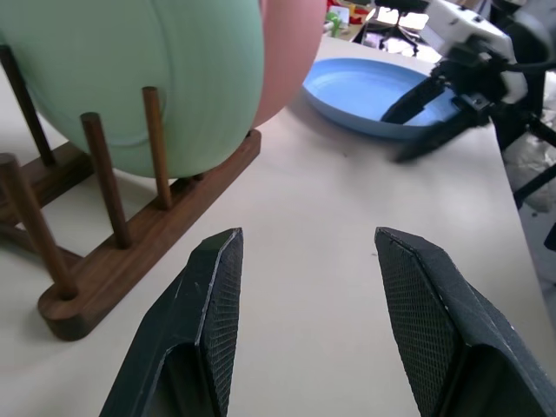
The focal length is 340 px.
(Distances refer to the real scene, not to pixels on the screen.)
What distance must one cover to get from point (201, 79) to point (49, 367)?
14.6cm

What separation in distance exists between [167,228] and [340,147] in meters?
0.190

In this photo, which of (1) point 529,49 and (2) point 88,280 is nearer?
(2) point 88,280

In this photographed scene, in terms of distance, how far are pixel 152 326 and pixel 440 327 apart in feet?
0.178

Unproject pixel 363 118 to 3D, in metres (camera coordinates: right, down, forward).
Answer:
(0.084, -0.089, 0.335)

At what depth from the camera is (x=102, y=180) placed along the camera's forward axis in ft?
0.491

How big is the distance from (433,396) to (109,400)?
6.0cm

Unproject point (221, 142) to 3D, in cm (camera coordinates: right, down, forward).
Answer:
(-3.2, -3.7, 19.1)

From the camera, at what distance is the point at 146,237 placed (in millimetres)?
189

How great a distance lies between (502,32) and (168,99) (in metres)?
0.268

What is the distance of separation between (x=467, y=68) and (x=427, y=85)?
47 millimetres

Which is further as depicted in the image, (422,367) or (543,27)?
(543,27)

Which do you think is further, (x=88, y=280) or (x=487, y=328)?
(x=88, y=280)

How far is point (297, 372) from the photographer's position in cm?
15.6

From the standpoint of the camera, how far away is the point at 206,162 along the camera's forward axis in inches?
8.09

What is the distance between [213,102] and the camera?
0.167 metres

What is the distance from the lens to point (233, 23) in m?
0.149

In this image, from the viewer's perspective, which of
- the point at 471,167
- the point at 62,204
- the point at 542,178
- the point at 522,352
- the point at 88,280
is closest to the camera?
the point at 522,352

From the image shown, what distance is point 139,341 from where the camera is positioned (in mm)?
63

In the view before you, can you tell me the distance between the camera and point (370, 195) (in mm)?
274

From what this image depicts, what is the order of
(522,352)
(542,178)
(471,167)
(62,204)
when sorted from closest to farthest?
(522,352)
(62,204)
(471,167)
(542,178)

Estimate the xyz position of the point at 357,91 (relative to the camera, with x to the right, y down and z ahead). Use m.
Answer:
(0.099, -0.148, 0.428)

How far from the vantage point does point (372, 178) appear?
293 mm
